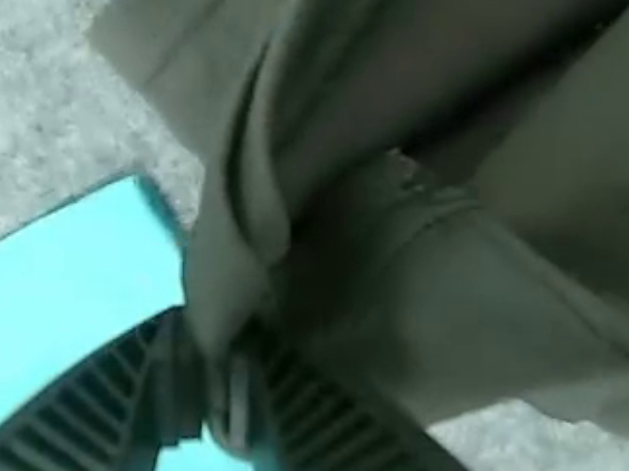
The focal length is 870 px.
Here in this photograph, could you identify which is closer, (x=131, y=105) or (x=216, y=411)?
(x=216, y=411)

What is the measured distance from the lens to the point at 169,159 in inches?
8.49

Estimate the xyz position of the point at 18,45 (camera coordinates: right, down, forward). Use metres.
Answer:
(-0.073, -0.047, 0.210)

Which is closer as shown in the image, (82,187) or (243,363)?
(243,363)

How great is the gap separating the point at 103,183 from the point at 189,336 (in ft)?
0.33

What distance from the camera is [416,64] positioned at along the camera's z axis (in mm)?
156

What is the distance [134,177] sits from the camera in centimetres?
21.4

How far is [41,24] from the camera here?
207 mm

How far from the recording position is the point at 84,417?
0.10 metres

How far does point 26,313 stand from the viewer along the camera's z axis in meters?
0.23

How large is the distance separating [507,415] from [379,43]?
0.12 metres

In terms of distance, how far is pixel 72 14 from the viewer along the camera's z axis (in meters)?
0.21

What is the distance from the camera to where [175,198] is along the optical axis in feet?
0.72

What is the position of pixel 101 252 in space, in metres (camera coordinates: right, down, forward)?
(-0.054, 0.004, 0.219)

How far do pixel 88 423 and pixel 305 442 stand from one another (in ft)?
0.09

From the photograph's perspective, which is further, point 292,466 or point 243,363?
point 243,363

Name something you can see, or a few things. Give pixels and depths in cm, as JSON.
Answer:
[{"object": "teal shirt", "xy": [6, 340], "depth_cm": 22.8}]

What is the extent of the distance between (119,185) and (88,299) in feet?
0.11
